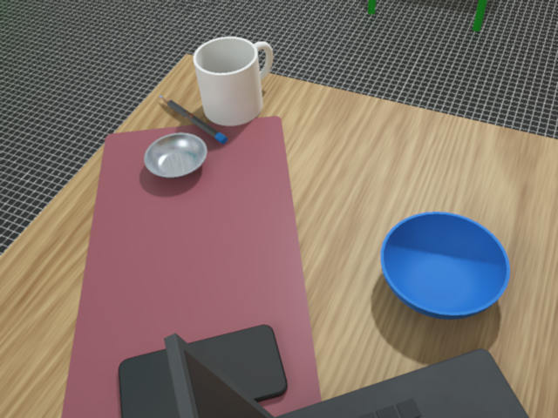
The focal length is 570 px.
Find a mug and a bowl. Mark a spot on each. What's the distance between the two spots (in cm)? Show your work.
Mug: pixel (231, 89), depth: about 71.7 cm
Bowl: pixel (175, 156), depth: about 72.5 cm
Offset across the image: about 11.0 cm
Depth offset = 72.5 - 71.7 = 0.8 cm
Straight-line distance = sqrt(offset across the image^2 + depth offset^2) = sqrt(11.0^2 + 0.8^2) = 11.0 cm
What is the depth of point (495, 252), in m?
0.572
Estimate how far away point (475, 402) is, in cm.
49.2
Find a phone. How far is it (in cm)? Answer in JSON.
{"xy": [226, 351], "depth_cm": 54.1}
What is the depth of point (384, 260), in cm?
57.5
